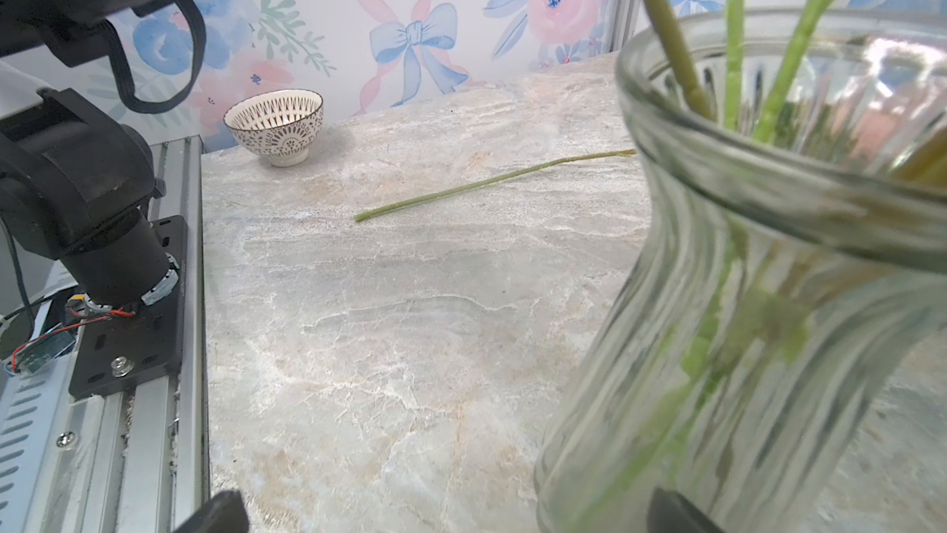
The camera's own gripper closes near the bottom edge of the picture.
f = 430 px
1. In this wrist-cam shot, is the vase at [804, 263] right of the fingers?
Yes
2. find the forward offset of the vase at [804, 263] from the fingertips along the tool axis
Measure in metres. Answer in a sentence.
To be level with the vase at [804, 263], the gripper must still advance 0.006 m.
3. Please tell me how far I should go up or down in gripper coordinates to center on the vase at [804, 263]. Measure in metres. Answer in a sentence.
The gripper's vertical error to the vase at [804, 263], expressed in its own frame, is 0.054 m up.
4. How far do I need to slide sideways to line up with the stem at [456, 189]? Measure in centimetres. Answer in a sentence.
The sideways correction needed to align the end effector with the stem at [456, 189] is 1.5 cm right.
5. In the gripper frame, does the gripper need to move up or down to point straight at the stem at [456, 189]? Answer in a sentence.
In the gripper's own frame, pointing straight at the stem at [456, 189] requires the gripper to move down.
